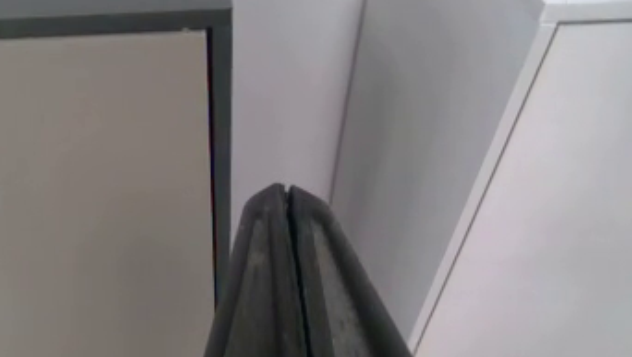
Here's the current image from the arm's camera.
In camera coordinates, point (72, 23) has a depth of 0.31 m.
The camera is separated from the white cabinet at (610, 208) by 0.50 m.
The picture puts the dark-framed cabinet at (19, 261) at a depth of 0.42 m.
